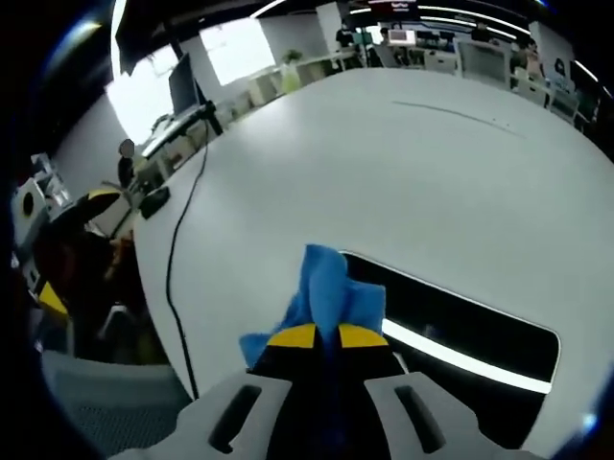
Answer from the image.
how far away is the spot at pixel <439, 370> from the spot at pixel <300, 93>
Report lengths in m. A rough figure will do. 0.80 m.
Please tell me the depth of the spot at pixel <439, 370> as seen from the camera. Report lengths in m. A rough figure will do. 0.09 m.
Tell me how far into the scene the spot at pixel <300, 93> sits, measured from the camera. Report lengths in m. A rough figure will do. 0.60 m.
I need the actual distance from the spot at pixel <470, 295> to the spot at pixel <406, 347>, not the on-screen one. Report lengths in m. A rough figure will do. 0.06 m.
How much more remote from the camera is the spot at pixel <235, 88> than the spot at pixel <470, 295>, in m? A rough figure will do. 3.18 m.
the depth at the spot at pixel <406, 347>, in m? A rough figure will do. 0.11 m.
Depth-wise, the spot at pixel <355, 66> or the spot at pixel <153, 242>: which comes first? The spot at pixel <153, 242>.
